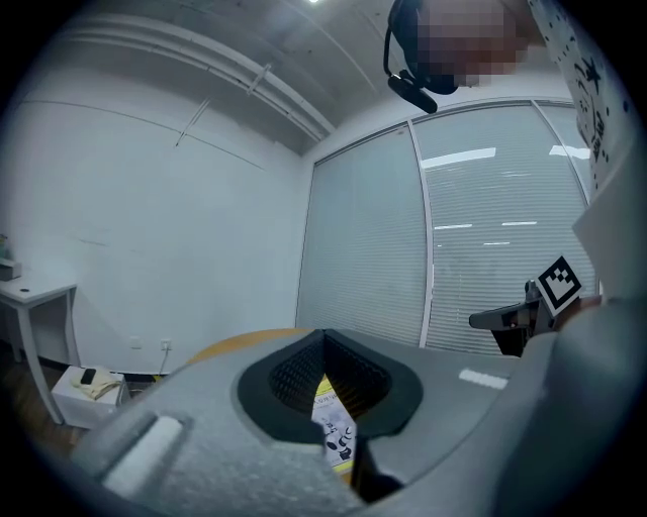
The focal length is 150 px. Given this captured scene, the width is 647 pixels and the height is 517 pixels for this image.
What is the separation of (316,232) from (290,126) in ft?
5.699

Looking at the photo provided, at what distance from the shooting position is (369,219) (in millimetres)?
1079

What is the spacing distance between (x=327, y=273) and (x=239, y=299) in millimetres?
829

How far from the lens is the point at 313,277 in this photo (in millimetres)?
1352

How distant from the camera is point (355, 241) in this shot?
112.9 cm

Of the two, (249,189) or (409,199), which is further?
(249,189)

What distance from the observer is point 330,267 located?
4.103ft

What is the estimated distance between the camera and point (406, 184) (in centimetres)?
91.6

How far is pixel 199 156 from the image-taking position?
1.008 metres

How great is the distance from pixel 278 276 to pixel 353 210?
3.177 feet

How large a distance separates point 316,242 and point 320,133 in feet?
4.652

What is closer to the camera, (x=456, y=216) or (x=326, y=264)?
(x=456, y=216)

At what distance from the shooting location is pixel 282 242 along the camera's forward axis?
63.08 inches

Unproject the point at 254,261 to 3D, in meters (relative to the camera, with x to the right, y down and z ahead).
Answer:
(-0.649, 0.045, 1.376)

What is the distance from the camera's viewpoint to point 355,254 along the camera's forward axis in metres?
1.109

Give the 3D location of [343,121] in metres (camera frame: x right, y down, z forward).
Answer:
(0.249, -1.627, 1.472)

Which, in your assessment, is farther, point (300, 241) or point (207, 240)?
point (300, 241)

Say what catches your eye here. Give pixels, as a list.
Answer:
- book (334, 429)
